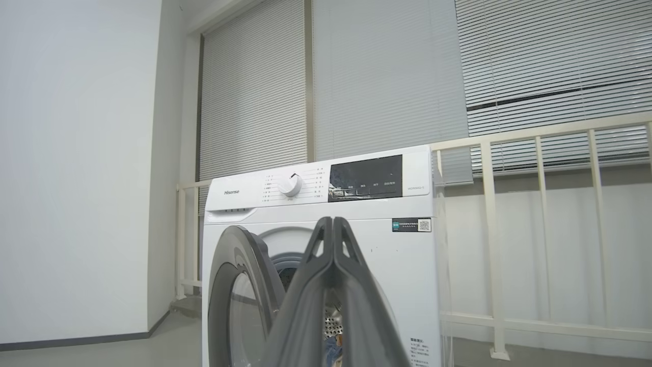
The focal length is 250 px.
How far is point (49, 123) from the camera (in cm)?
124.7
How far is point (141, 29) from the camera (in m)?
1.480
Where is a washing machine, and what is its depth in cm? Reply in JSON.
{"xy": [370, 189], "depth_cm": 47.4}
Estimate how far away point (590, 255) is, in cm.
87.9
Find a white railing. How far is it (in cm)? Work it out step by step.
Position in the image: (503, 324)
Opposite edges: (540, 127), (554, 333)
Apparent span = √((554 − 540)² + (333 − 127)²) = 206 px
True span ≈ 77.1 cm
Depth = focal length × true span / apparent span = 250 × 77.1 / 206 = 93.6 cm
